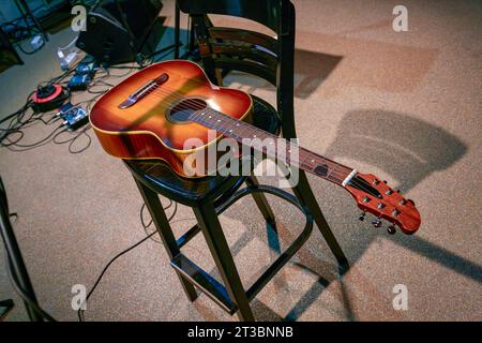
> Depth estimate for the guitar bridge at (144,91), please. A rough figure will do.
Estimated at 131 centimeters.
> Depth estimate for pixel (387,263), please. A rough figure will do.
Estimated at 154 centimeters.
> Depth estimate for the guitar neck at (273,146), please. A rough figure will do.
Estimated at 112 centimeters.
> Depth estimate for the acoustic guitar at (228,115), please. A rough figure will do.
Estimated at 119 centimeters.
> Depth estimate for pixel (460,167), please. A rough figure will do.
Estimated at 176 centimeters.
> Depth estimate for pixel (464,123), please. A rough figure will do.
Estimated at 191 centimeters.
